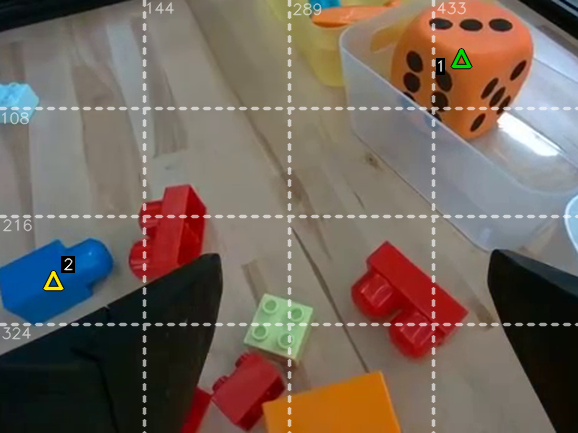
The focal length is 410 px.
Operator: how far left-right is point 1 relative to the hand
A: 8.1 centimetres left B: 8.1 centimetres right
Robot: B
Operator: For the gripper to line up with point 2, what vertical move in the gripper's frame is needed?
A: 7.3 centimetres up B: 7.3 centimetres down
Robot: B
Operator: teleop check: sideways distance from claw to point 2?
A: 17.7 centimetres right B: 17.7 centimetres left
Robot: B
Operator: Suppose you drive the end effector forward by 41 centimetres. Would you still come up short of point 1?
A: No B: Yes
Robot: A
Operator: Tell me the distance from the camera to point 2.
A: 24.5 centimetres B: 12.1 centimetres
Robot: A
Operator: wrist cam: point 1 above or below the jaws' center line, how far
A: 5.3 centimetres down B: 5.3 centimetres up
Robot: B
